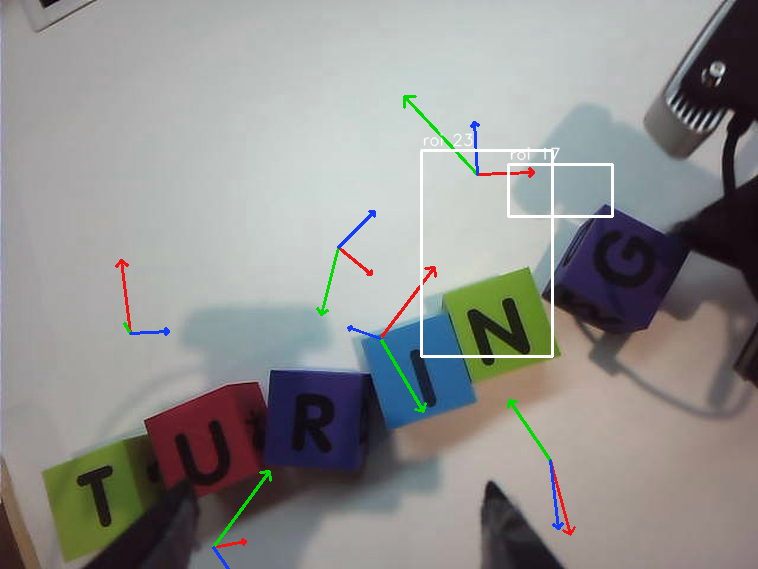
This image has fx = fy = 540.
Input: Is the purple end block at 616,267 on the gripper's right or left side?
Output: Right.
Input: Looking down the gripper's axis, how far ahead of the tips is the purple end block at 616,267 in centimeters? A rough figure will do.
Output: Approx. 19 cm.
